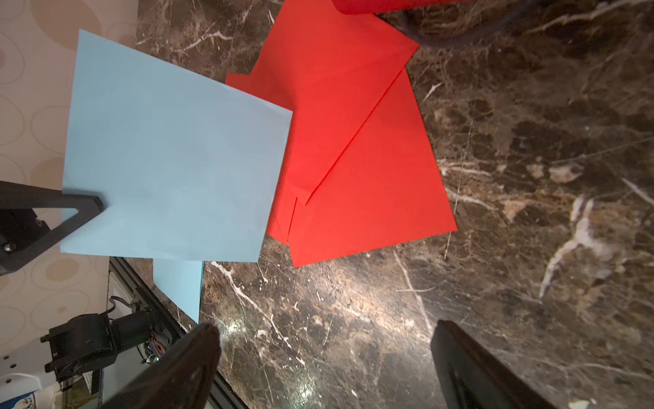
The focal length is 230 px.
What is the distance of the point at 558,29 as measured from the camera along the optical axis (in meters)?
0.159

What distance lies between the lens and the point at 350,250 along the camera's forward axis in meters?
0.248

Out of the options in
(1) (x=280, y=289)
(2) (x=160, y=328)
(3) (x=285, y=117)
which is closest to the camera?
(3) (x=285, y=117)

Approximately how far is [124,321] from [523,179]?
667 millimetres

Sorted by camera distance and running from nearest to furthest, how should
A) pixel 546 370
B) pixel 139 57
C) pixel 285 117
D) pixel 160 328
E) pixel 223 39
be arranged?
pixel 546 370
pixel 139 57
pixel 285 117
pixel 223 39
pixel 160 328

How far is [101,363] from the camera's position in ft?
1.351

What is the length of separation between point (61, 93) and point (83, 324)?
19.07 inches

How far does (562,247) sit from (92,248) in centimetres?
39.0

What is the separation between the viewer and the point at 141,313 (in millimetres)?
487

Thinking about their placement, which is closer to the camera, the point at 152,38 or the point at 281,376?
the point at 281,376

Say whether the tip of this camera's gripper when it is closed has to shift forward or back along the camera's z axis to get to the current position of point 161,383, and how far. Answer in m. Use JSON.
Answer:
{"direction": "back", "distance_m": 0.031}

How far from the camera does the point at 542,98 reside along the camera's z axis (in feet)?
0.538

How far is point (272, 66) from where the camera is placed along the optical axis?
0.999ft

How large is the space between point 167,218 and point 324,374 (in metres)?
0.242

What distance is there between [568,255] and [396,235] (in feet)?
0.388

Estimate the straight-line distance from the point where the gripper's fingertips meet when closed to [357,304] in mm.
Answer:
162

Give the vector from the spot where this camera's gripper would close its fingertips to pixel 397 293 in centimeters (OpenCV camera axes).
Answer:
(6.9, 3.1, 12.7)

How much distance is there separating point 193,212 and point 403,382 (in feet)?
0.887

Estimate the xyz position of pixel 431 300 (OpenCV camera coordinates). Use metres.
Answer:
(0.096, 0.082, 0.206)

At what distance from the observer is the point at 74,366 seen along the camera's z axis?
378mm

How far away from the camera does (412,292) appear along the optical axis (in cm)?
21.5

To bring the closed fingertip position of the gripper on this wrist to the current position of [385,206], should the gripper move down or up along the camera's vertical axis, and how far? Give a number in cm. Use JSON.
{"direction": "up", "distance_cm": 4.8}

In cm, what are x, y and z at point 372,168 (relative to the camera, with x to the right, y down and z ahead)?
(4.8, -3.3, 23.3)

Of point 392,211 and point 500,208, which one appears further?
point 392,211

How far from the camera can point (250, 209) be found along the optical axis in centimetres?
28.8

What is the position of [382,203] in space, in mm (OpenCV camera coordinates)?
(57, 1, 228)
